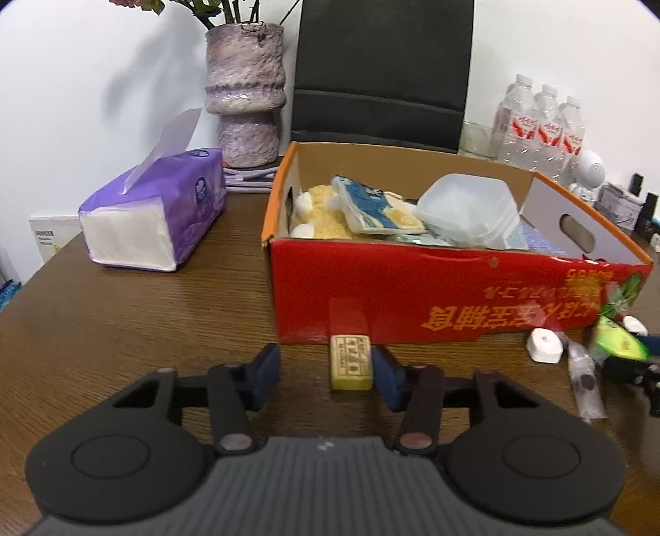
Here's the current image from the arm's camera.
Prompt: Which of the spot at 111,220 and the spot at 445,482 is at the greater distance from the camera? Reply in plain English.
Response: It's the spot at 111,220.

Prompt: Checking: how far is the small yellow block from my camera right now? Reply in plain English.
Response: Somewhere near 16.0 cm.

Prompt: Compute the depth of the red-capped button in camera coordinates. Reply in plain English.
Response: The camera can't see the red-capped button from here.

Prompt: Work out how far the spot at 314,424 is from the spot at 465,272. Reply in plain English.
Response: About 10.8 cm apart.

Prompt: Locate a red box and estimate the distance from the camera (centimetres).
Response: 433,284, 15.3 cm

